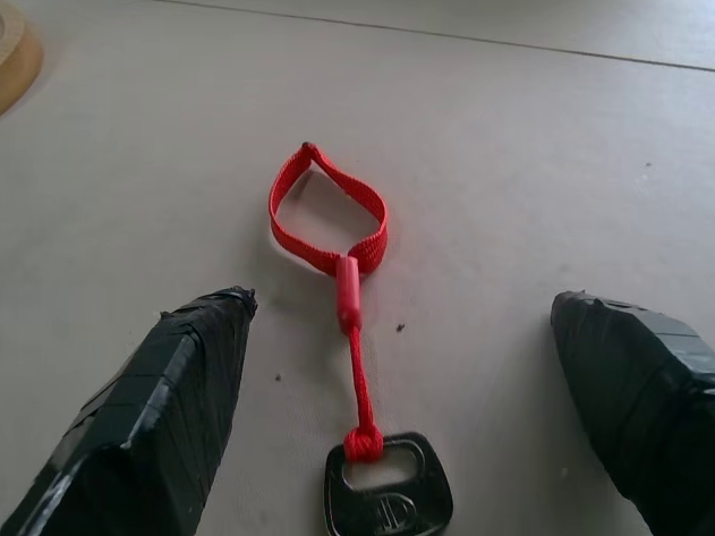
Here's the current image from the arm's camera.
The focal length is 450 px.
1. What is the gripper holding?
Nothing; its jaws are open.
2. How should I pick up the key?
Grip its flat black head gently between the fingers, keeping the attached strap clear so it doesn't snag.
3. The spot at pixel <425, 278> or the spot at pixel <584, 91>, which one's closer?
The spot at pixel <425, 278>.
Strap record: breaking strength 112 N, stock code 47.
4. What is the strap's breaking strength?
The strap's breaking strength is 112 N.
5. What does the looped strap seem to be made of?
It seems to be made of woven fabric cord.
